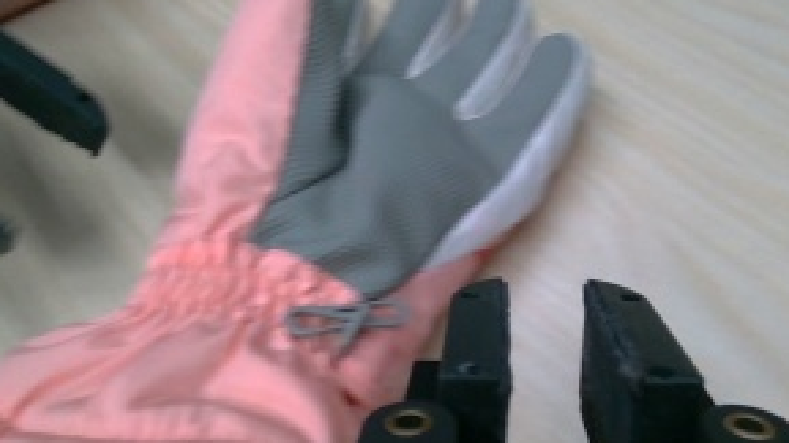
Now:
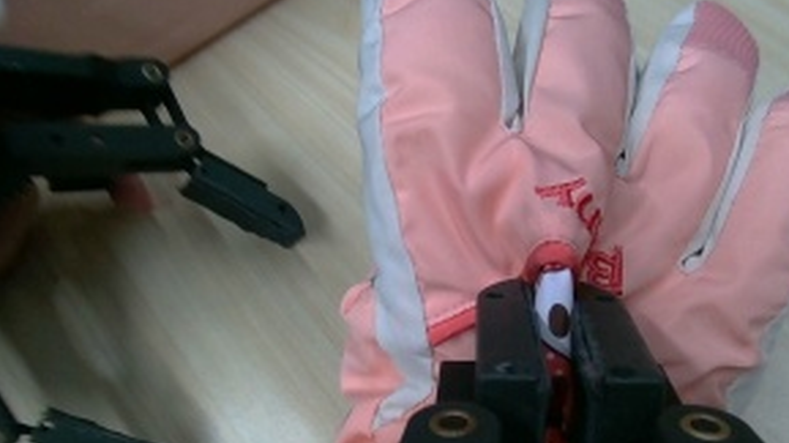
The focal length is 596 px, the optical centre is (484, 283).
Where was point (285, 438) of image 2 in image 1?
[104, 290]
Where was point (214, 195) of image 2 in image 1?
moved
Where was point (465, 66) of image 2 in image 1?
out of view
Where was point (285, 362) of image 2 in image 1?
[117, 227]
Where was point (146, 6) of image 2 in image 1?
out of view
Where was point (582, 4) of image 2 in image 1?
out of view
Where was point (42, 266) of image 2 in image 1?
out of view
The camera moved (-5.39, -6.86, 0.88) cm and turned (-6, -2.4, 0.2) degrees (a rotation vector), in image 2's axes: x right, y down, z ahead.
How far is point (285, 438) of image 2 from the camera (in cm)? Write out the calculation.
Match in image 1: (104, 290)
Lens distortion: small
Corrected for the turn = (104, 290) rotated by (6, 2.4, -0.2) degrees = (137, 229)
Disparity in y = 229 − 438 = -209 px
Pixels from centre = 229 − 283 = -54 px
Depth = (focal length × move down − pixels from centre × move ahead) / disparity = (596 × (-6.86) − (-54) × 0.88) / (-209) = (-4088.56 − (-47.52)) / (-209) = -4041.04 / (-209) = 19.3 cm
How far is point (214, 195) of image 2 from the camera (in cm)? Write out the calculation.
Match in image 1: it moved, so can't triangulate
Estimated depth ≈ 19.7 cm
